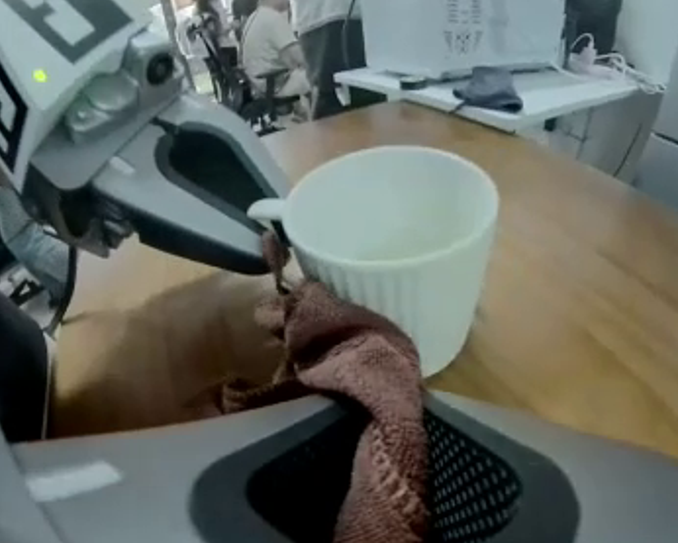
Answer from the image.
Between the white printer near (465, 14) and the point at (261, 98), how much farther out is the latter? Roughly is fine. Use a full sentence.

Compared with the white printer near (465, 14), the point at (261, 98) is farther from the lens by 1840mm.

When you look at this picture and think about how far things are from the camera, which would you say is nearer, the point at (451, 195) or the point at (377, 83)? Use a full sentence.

Of the point at (451, 195) and the point at (377, 83), the shallower in depth is the point at (451, 195).

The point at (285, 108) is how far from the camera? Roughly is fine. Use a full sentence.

The estimated depth of the point at (285, 108) from the camera is 2398mm.

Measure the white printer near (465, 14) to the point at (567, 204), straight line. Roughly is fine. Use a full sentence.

The 3D distance between the white printer near (465, 14) and the point at (567, 204) comes to 470mm.

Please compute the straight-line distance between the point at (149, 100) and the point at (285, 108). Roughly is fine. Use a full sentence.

Going straight from the point at (149, 100) to the point at (285, 108) covers 2658mm.

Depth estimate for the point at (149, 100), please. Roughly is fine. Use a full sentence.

In this image, the depth of the point at (149, 100) is roughly 134mm.

